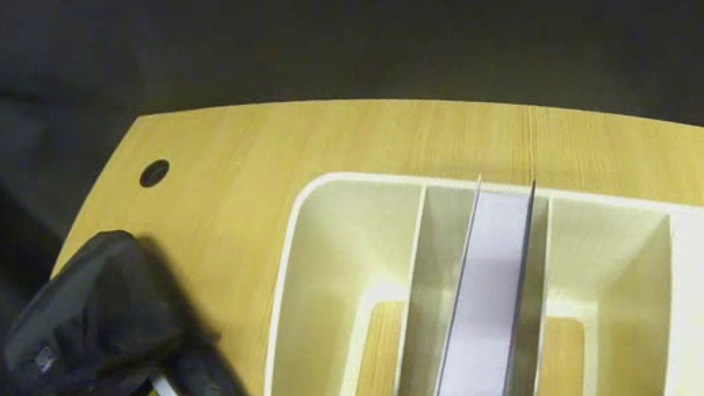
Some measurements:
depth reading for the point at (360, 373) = 14.5 inches
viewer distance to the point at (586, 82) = 17.4 inches
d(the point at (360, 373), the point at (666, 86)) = 19.2 inches
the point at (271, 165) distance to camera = 23.0 inches
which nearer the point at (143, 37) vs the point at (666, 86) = the point at (666, 86)
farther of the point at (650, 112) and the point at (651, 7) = the point at (650, 112)
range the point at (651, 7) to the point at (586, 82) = 5.9 inches
